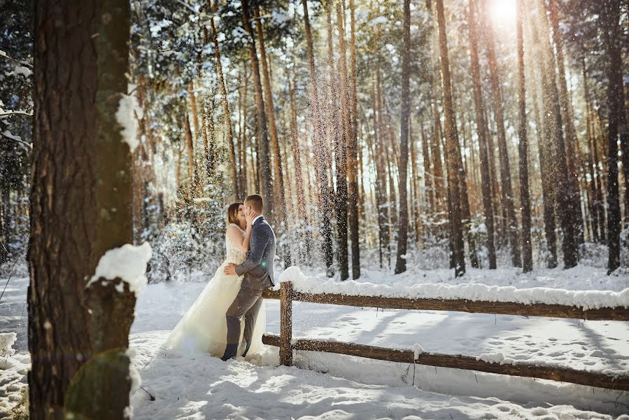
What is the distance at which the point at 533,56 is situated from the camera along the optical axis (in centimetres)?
1659

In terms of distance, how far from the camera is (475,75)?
48.1ft

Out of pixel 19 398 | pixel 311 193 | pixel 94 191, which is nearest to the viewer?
pixel 94 191

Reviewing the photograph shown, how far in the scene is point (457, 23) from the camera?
16.7m

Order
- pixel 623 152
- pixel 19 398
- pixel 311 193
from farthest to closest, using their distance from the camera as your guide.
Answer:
1. pixel 311 193
2. pixel 623 152
3. pixel 19 398

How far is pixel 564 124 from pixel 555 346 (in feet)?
50.8

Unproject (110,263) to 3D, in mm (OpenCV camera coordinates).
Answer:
(-1133, 297, 2074)

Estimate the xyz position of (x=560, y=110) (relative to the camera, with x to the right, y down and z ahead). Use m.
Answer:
(9.53, -3.84, 14.52)

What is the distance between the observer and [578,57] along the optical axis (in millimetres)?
16328

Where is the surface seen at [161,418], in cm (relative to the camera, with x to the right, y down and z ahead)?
(-135, 184, 330)

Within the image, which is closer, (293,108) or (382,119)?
(293,108)

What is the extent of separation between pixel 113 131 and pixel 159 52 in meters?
2.04

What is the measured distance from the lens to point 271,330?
23.9ft

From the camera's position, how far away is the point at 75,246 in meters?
2.06

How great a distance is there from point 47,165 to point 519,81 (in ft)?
55.3

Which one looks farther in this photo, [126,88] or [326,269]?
[326,269]

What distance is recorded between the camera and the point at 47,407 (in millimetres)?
2092

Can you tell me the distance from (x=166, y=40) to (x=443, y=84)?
9.31 meters

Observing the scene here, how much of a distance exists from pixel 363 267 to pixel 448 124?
9319mm

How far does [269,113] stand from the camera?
15.4 meters

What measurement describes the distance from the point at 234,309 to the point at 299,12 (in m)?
14.0

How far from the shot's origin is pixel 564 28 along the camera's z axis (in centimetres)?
1542

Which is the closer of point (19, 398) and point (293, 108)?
point (19, 398)
